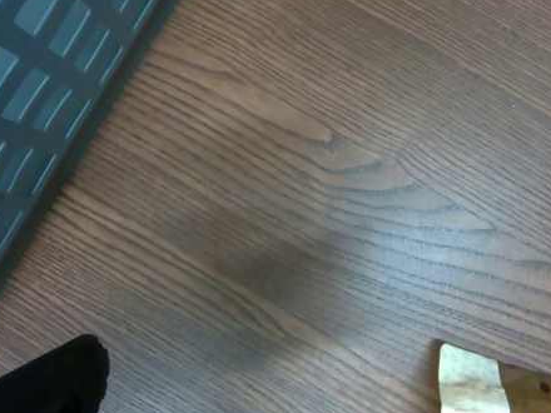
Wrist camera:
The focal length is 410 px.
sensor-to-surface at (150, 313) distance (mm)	287
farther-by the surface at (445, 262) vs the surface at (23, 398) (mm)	203
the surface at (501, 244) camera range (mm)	271
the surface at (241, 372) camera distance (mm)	280
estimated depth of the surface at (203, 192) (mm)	290
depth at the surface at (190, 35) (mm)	299
